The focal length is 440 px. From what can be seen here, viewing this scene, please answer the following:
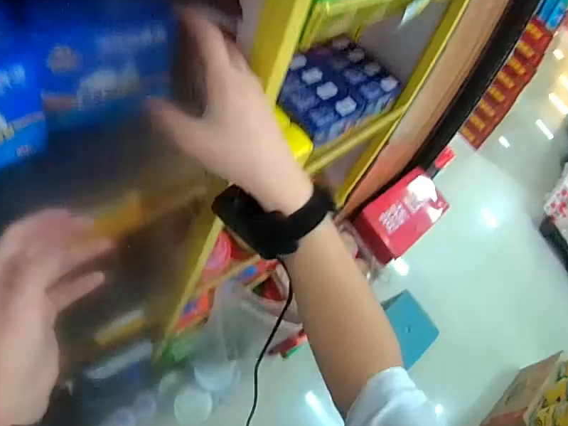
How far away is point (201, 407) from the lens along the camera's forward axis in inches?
49.76

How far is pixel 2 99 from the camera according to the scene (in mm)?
280

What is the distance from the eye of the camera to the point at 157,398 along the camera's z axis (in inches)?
46.96

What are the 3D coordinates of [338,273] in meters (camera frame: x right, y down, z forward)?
(0.045, 0.048, 0.348)

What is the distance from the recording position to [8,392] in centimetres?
22.5

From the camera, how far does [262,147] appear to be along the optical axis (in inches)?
12.48

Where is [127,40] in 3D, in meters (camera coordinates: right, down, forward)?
(-0.130, -0.148, 0.336)

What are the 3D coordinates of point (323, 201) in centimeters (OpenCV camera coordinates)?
(3.0, -0.8, 33.2)

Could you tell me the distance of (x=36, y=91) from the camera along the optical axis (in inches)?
11.89

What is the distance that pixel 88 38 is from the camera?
1.033 ft

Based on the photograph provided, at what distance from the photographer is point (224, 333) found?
137.9cm

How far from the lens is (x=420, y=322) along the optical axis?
1549 mm
